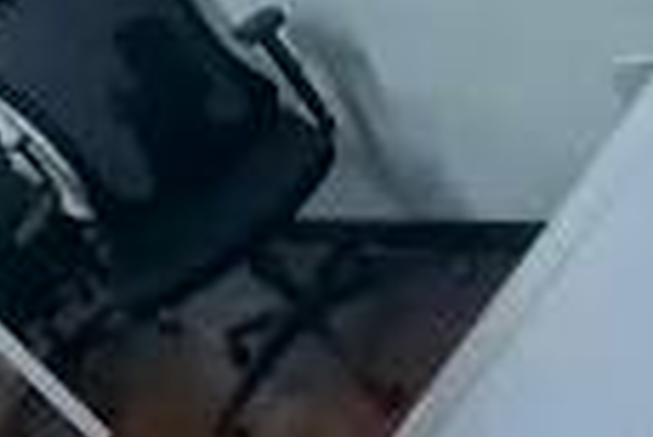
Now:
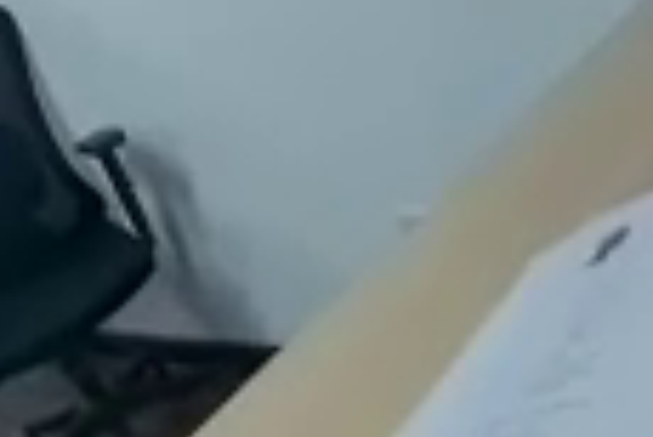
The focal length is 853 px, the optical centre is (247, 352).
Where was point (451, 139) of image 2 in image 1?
out of view
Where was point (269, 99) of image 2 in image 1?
out of view
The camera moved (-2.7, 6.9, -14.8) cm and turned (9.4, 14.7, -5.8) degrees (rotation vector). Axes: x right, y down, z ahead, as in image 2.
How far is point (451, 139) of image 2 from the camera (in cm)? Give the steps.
In image 1: out of view, so can't triangulate
Depth ≈ 132.1 cm
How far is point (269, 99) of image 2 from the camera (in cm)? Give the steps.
In image 1: out of view, so can't triangulate
Depth ≈ 153.2 cm
